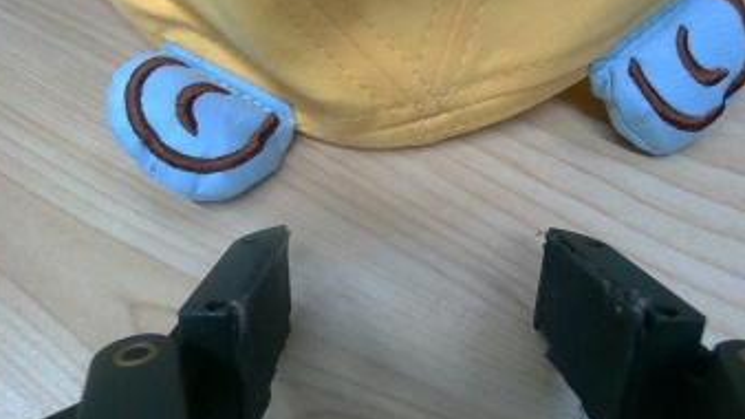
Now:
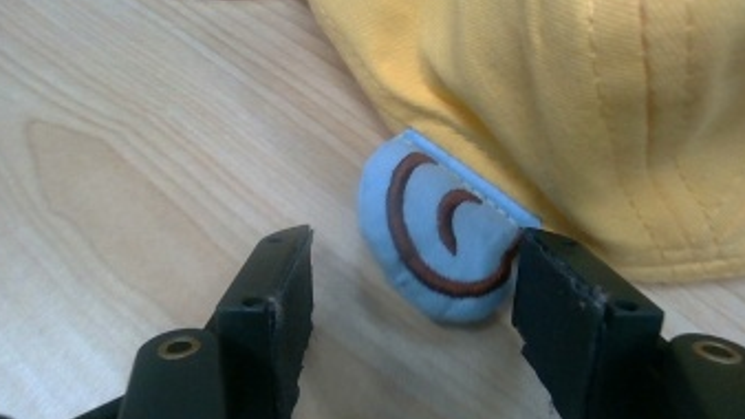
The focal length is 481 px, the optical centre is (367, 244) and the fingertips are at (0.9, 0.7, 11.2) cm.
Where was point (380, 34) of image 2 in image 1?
out of view
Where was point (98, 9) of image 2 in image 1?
out of view
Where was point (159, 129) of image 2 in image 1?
out of view
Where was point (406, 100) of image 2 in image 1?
[148, 11]
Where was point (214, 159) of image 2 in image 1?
[6, 104]
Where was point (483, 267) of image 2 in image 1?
[227, 143]
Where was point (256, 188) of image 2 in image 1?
[46, 123]
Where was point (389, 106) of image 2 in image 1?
[139, 22]
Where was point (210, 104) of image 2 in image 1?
[4, 58]
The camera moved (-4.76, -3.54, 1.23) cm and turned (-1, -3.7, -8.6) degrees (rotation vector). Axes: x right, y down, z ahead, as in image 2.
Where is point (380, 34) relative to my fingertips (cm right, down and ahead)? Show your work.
In image 1: out of view, so can't triangulate
Depth by eye ≈ 13.0 cm
Right of the camera = (x − centre x) × depth / focal length = (380 − 367) × 13.0 / 481 = 0.4 cm
Down from the camera = (y − centre y) × depth / focal length = (34 − 244) × 13.0 / 481 = -5.7 cm
Offset = (right, down, depth) − fingertips = (0.4, -5.7, 13.0) − (0.9, 0.7, 11.2) = (-0.5, -6.4, 1.8) cm
Would the fingertips close on that exact spot? no
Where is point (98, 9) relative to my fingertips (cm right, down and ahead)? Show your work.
In image 1: out of view, so can't triangulate
Depth by eye ≈ 16.2 cm
Right of the camera ≈ -9.2 cm
Down from the camera ≈ -8.0 cm
Offset = (right, down, depth) − fingertips = (-9.2, -8.0, 16.2) − (0.9, 0.7, 11.2) = (-10.1, -8.7, 5.0) cm
Would the fingertips close on that exact spot? no
